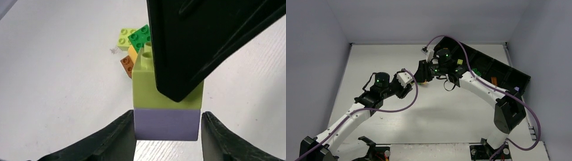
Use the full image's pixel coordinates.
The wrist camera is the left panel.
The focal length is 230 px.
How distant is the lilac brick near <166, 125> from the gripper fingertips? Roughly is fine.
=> The straight-line distance between the gripper tips and the lilac brick near <166, 125> is 3 centimeters.
